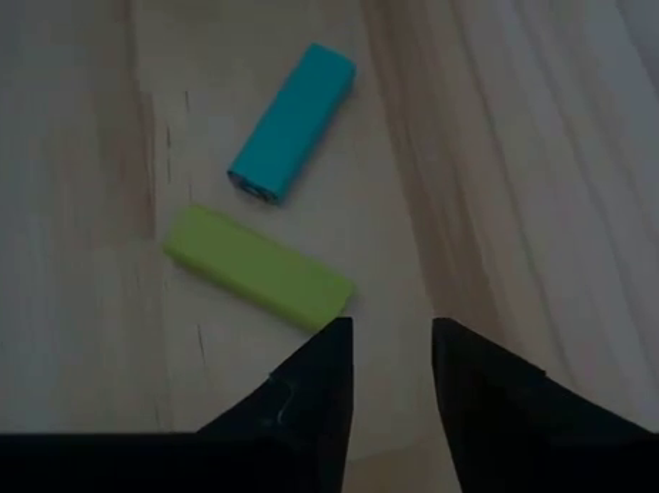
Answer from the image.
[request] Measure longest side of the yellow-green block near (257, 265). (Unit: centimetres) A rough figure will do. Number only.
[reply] 8
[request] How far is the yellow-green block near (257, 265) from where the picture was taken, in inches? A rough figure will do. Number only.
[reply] 7
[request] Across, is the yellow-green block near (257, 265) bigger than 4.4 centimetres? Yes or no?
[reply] No
